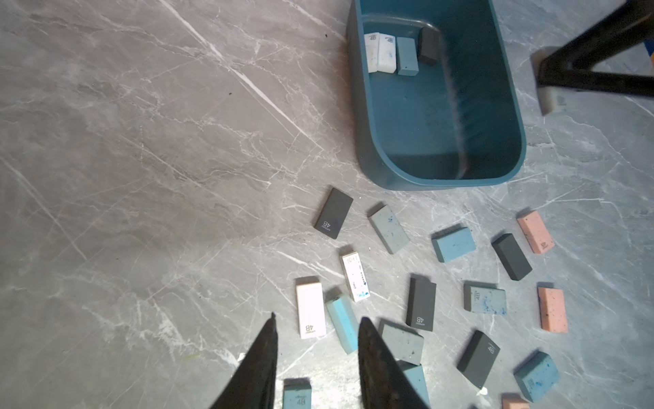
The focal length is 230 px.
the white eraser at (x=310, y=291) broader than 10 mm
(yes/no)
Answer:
Yes
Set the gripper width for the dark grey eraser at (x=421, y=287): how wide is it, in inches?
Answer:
roughly 1.1 in
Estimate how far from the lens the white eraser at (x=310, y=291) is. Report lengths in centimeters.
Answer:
Looks like 21.7 cm.
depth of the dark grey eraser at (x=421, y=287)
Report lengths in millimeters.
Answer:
Looks like 237 mm.
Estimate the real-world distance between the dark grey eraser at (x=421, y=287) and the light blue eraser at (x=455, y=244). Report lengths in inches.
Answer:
2.4 in
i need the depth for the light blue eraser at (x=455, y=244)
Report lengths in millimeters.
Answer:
Maybe 253 mm.
